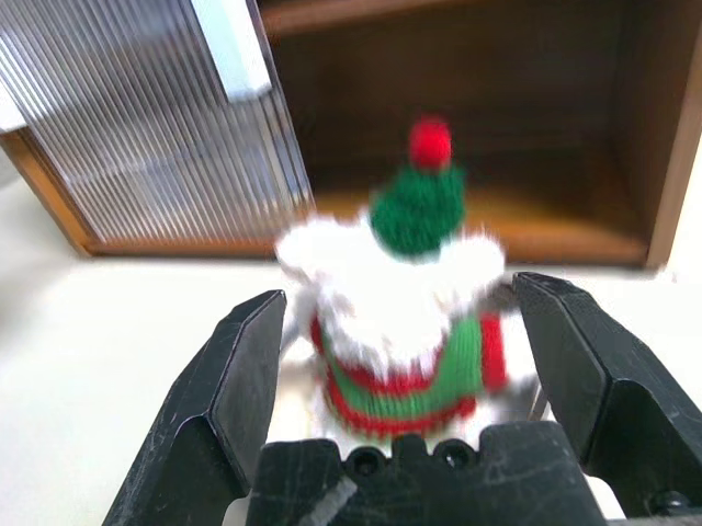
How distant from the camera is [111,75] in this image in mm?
356

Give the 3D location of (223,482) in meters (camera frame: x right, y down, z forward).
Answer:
(-0.021, 0.038, 0.073)

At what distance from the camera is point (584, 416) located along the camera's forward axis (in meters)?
0.074

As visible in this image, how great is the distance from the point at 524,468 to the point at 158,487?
0.172 feet

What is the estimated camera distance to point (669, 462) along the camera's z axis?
0.061 m

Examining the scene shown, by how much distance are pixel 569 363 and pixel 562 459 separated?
0.024 meters

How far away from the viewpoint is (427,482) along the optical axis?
0.061 metres

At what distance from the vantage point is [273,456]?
6.4 cm

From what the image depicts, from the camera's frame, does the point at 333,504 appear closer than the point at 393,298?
Yes

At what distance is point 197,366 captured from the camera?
7.7cm

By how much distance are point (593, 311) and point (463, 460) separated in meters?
0.040

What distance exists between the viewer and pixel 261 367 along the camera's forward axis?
91mm

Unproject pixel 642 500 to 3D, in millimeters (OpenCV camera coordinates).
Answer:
(46, 37, 66)

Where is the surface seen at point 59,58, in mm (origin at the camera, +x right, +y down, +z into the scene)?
(-244, -175, 360)

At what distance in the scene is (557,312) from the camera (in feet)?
0.277

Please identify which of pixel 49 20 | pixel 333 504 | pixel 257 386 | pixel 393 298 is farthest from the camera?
pixel 49 20

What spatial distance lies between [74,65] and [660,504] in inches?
17.94

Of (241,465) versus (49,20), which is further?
(49,20)

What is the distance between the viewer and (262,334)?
0.308 ft

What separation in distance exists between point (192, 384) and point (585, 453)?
0.070m

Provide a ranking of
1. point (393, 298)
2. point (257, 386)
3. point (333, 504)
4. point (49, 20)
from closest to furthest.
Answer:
point (333, 504) < point (257, 386) < point (393, 298) < point (49, 20)

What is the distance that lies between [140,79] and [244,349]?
1.143 ft
